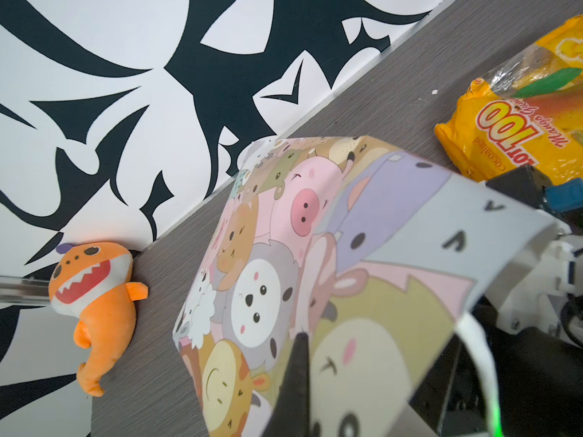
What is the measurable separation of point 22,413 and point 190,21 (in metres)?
0.621

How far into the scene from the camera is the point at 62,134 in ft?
1.131

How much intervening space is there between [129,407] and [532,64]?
0.664 metres

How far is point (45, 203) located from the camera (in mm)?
408

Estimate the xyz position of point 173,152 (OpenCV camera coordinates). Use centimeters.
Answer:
(-19.3, -10.3, 41.6)

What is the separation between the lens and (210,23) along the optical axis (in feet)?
0.997

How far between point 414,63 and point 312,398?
0.415 meters

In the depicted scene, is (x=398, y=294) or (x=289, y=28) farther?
(x=289, y=28)

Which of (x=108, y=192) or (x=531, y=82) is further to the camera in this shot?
(x=108, y=192)

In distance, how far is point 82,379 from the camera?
0.412 metres

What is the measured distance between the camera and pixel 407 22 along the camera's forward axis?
0.378 m

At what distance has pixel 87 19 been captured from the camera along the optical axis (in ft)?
0.885

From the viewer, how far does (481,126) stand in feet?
0.749

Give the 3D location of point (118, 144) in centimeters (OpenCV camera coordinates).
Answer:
(-25.3, -10.3, 37.9)

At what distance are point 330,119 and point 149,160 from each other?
299 millimetres

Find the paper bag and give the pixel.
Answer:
(310,265)

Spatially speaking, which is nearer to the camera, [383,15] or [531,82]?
[531,82]

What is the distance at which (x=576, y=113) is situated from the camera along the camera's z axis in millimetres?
183
